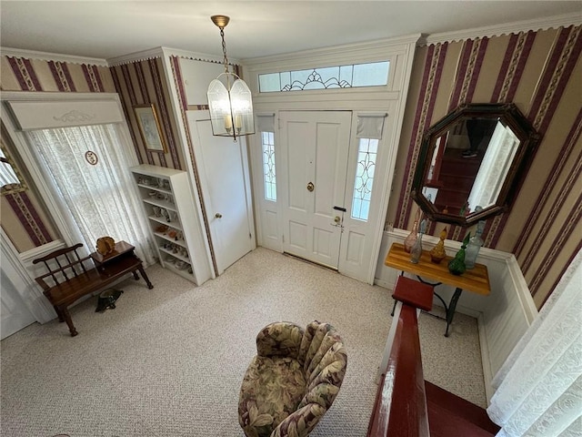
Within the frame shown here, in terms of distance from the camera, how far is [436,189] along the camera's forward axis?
7.22 feet

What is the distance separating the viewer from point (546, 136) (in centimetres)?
172

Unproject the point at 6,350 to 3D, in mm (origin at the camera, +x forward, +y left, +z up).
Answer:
(2195, 2676, -1246)

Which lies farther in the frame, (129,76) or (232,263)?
(232,263)

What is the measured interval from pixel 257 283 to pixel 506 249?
2.59 metres

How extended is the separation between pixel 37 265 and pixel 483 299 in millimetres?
4506

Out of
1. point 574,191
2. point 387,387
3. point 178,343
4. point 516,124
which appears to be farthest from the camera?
point 178,343

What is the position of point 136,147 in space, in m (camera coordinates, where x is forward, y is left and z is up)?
(2.84, 1.87, 0.87)

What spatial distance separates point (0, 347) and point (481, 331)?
4.61 meters

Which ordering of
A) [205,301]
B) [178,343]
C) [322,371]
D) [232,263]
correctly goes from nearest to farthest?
[322,371], [178,343], [205,301], [232,263]

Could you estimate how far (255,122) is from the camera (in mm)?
2936

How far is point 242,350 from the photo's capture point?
2191mm

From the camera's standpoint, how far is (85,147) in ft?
8.16

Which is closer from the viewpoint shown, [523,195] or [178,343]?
[523,195]

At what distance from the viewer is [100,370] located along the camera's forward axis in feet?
6.65

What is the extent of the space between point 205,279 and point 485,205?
10.3 ft

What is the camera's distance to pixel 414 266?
2.24 metres

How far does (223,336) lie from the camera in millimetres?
2322

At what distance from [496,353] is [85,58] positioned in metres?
4.54

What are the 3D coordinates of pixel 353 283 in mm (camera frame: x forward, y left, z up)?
(2961, -791, -826)

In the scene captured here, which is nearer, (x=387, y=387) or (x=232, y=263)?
(x=387, y=387)

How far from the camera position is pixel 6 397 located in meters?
1.84

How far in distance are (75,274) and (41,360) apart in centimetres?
83
